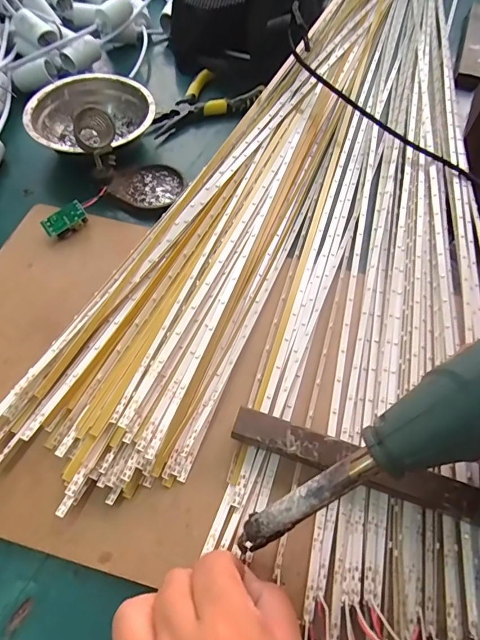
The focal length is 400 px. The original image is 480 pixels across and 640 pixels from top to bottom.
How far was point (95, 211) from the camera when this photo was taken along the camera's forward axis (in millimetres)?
389

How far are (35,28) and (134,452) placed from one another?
503mm

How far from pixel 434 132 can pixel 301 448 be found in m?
0.379

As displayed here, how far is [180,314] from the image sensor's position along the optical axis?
31.2 centimetres

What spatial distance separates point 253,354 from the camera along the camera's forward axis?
31.2cm

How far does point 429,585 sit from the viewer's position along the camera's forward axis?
0.786 feet

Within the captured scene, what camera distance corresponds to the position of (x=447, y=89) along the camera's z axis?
1.571 feet

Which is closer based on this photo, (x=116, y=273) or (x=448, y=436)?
(x=448, y=436)

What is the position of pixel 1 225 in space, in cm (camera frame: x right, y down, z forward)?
(-22.7, -9.0, 38.4)

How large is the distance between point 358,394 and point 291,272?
0.394 feet

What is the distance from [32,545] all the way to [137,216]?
0.280 m

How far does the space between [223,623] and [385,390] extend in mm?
189

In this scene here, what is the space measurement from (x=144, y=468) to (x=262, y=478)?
0.253 feet

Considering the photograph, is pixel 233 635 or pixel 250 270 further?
pixel 250 270

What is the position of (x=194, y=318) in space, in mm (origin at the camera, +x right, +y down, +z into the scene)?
(-35, -1, 312)

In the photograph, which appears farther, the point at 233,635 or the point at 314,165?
the point at 314,165

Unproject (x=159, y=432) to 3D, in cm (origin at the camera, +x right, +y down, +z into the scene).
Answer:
(-5.2, 7.3, 26.0)

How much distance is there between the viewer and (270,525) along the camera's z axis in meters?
0.214

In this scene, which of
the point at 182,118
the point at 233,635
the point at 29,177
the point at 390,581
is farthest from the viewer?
the point at 182,118

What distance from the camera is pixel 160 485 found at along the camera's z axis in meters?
0.263

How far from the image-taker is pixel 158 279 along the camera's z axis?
0.336 meters

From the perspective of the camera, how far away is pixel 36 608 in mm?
231

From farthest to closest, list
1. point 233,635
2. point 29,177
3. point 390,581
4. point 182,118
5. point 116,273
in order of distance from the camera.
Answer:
point 182,118 → point 29,177 → point 116,273 → point 390,581 → point 233,635
